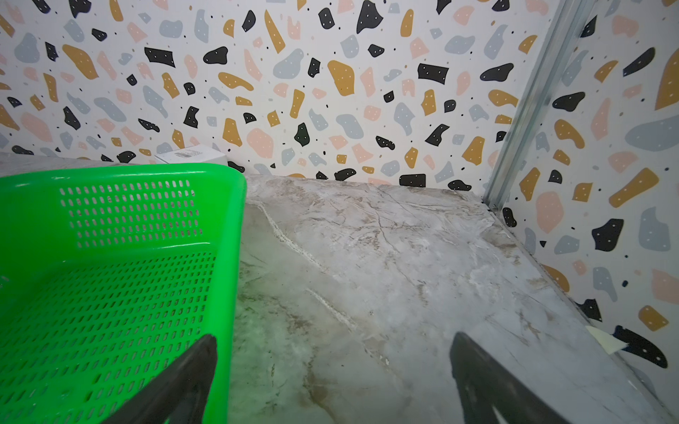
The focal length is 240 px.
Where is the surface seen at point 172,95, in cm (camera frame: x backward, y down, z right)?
(-47.3, -21.6, -32.3)

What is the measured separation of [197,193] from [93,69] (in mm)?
420

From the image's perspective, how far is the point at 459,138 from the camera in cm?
46.8

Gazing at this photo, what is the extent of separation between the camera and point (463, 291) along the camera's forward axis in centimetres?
27.8

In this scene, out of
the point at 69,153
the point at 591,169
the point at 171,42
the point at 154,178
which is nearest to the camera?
the point at 154,178

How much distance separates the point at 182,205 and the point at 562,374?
421mm

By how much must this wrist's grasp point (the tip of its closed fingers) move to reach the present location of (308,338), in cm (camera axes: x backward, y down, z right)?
(-12.8, 6.2, -2.3)

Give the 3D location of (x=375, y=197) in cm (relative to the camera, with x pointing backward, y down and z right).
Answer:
(-45.4, -2.3, 7.9)

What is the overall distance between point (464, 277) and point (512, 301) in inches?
2.05

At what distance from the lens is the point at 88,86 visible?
47.4cm

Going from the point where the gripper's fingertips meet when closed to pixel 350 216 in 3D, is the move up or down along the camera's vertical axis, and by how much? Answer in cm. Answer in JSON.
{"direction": "up", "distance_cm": 4.2}

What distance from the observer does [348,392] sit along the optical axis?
0.189m

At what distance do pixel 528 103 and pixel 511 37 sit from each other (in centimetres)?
10.6

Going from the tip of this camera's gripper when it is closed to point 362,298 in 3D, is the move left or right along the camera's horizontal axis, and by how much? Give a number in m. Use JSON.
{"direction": "right", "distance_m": 0.032}

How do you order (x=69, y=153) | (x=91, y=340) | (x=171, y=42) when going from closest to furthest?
(x=91, y=340) → (x=171, y=42) → (x=69, y=153)

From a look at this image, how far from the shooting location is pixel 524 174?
0.446 meters

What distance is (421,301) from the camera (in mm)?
264

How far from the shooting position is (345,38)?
15.97 inches

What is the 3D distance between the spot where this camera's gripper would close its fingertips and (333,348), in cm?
14.0

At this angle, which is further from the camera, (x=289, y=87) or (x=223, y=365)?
(x=289, y=87)

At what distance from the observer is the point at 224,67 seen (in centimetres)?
44.2

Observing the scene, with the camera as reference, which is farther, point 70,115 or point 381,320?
point 70,115

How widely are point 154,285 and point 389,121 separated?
439 mm

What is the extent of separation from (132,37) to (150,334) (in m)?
0.495

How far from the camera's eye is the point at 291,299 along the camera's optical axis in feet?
0.839

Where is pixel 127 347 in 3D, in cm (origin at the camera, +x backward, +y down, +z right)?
(-20.4, 11.1, -17.9)
